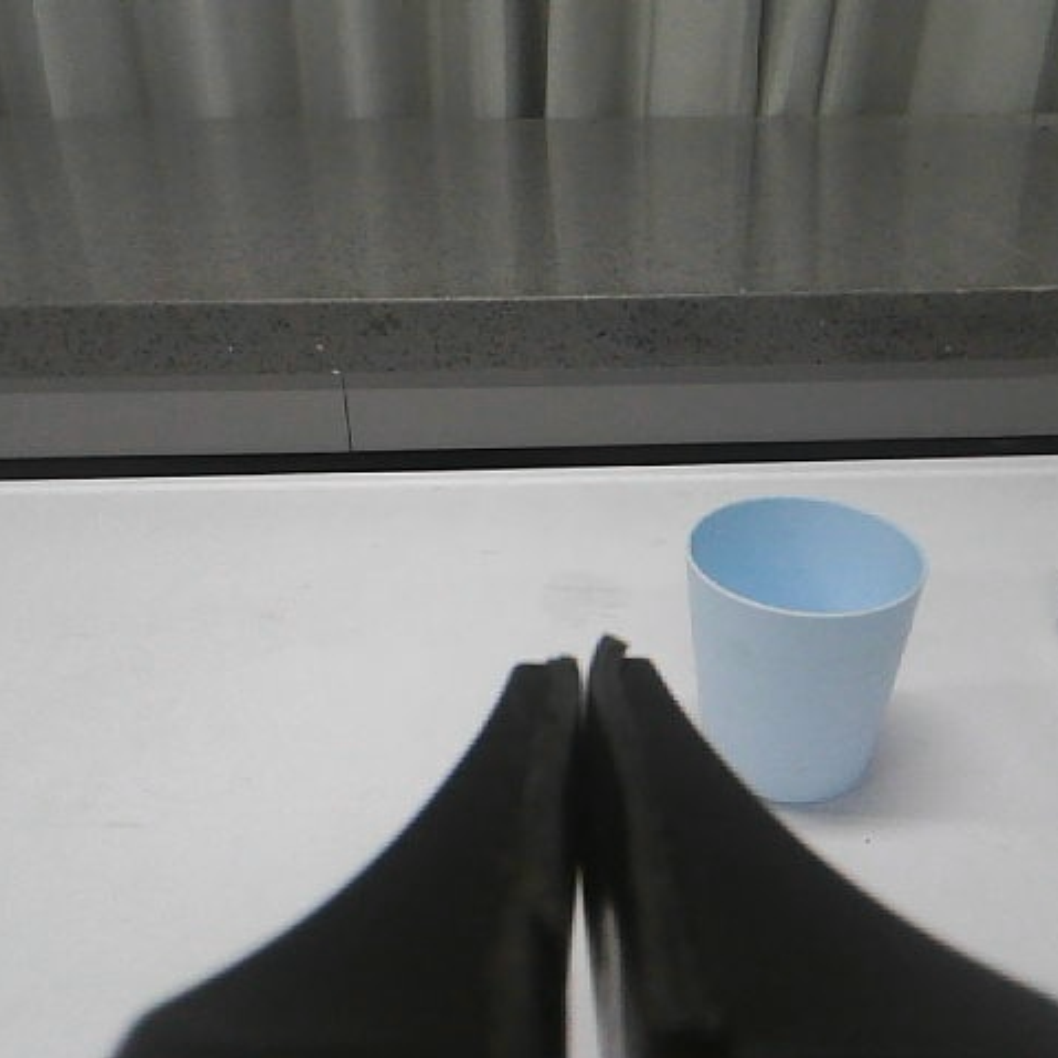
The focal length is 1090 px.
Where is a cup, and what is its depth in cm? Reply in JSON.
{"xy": [802, 584], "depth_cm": 38.5}
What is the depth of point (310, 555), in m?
0.497
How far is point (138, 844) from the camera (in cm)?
34.1
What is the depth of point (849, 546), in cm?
37.6
